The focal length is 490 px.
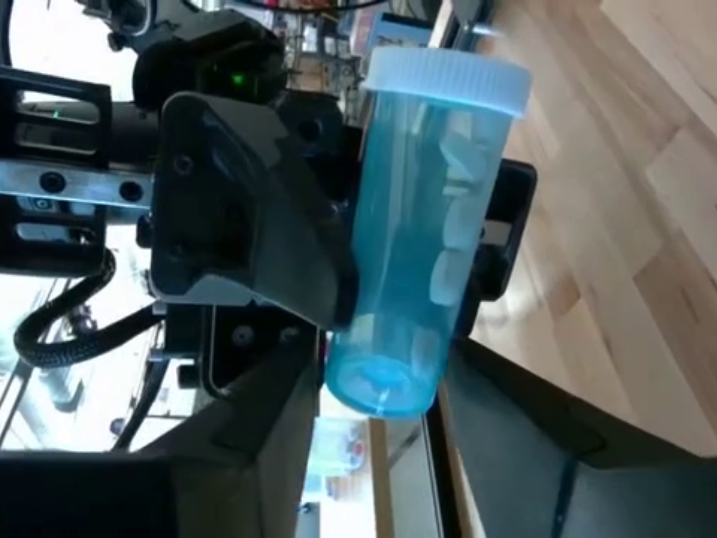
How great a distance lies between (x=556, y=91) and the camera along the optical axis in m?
0.409

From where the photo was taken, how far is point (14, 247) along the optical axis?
145 mm

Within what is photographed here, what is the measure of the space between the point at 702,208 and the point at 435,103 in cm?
25.1

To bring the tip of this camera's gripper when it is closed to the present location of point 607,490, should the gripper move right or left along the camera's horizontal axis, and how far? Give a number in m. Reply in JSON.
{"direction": "right", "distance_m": 0.021}

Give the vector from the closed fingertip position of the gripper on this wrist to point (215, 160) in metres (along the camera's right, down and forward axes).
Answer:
(-0.043, -0.047, 0.011)

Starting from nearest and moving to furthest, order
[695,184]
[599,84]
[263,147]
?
1. [263,147]
2. [695,184]
3. [599,84]

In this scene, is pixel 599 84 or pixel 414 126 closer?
pixel 414 126

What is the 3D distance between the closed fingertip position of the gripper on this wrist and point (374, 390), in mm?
18

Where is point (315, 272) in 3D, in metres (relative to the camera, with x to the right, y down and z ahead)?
(-0.008, 0.001, 0.093)

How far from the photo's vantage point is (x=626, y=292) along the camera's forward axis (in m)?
0.307

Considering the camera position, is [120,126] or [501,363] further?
[120,126]

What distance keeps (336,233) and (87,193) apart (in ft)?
0.294

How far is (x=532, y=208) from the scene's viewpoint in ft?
1.400

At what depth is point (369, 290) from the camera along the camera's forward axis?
0.089 m

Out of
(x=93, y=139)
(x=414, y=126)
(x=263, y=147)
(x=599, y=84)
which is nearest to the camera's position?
(x=414, y=126)

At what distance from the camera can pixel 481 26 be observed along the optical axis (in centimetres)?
55.3

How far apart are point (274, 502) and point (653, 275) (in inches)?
11.52

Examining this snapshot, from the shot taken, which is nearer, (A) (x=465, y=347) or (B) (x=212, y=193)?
(A) (x=465, y=347)

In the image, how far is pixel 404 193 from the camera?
8.4cm

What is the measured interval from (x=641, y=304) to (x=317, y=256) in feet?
0.891

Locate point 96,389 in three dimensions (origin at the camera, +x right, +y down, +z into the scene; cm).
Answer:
(-229.8, 105.4, 413.5)

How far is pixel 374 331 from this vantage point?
0.294 ft

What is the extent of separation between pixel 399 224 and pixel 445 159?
1.3cm

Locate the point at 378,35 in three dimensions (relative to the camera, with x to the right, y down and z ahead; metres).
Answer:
(0.065, -0.763, 1.581)

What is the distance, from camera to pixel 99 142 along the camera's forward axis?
139 millimetres

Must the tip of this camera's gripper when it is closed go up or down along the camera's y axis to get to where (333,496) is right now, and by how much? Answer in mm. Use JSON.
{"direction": "down", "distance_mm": 173}

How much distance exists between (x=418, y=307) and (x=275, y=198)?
0.039m
